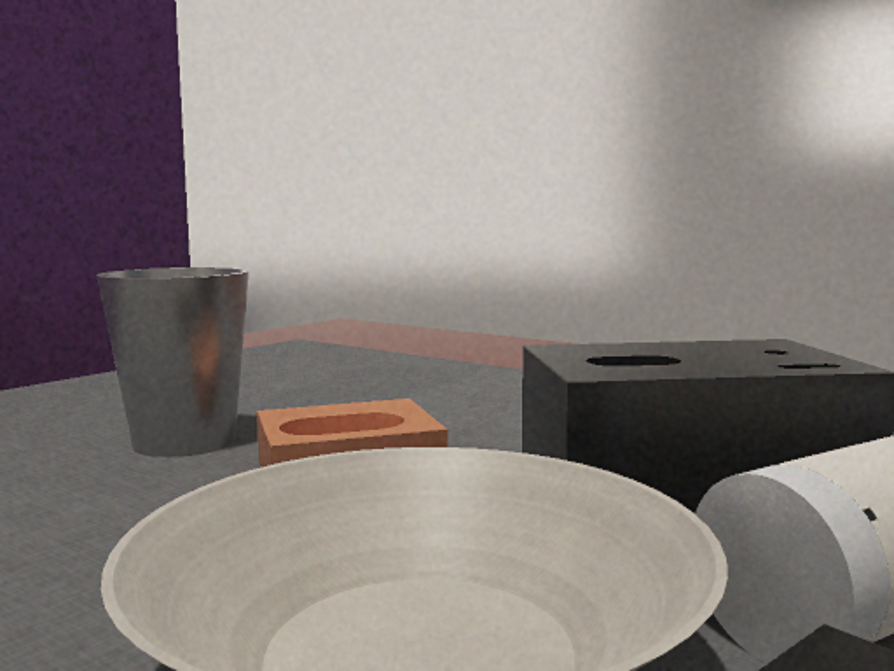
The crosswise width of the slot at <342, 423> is 1.2 inches.
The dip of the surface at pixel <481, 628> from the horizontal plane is 0°.
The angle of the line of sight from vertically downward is 81°.
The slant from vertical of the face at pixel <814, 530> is 0°.
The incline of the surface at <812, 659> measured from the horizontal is 0°.
